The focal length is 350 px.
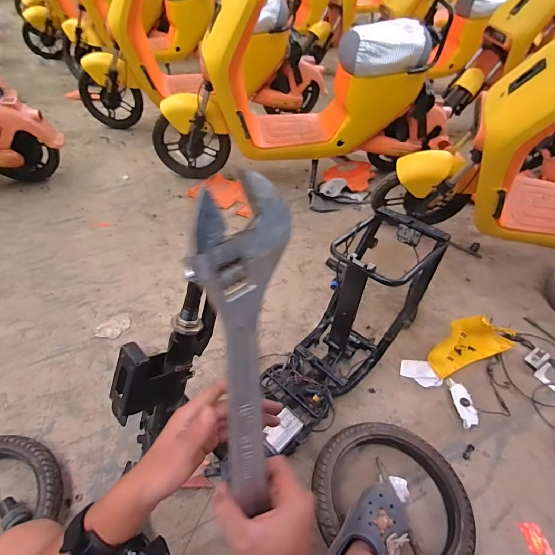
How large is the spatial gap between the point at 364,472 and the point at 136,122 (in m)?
2.322

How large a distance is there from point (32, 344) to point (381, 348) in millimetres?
1095

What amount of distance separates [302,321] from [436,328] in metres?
0.481

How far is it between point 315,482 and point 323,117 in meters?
1.610

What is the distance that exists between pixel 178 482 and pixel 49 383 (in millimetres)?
916

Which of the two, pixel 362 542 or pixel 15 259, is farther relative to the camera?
pixel 15 259

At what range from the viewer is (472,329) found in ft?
3.831

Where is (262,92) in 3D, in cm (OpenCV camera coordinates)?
(-9.7, -112.6, 220.4)

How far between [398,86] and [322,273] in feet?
2.903

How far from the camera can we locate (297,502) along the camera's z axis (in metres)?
0.304

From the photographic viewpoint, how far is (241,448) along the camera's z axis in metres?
0.307

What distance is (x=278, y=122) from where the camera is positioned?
1.793 meters

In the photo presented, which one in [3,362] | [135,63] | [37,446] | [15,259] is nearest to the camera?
[37,446]

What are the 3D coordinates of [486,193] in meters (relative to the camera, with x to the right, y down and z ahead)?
(0.710, -0.280, 1.270)

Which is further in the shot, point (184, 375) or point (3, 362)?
point (3, 362)

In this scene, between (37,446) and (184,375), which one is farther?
(37,446)

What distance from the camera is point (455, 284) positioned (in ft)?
4.709

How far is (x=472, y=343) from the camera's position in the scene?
3.984 ft

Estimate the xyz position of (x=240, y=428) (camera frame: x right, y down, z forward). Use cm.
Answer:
(-3.4, 13.5, 30.4)

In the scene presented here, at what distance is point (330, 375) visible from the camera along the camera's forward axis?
1025mm

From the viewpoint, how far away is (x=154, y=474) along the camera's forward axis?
29.8 cm

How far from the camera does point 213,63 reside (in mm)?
1401

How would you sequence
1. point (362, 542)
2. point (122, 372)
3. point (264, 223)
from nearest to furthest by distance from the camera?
point (264, 223), point (122, 372), point (362, 542)
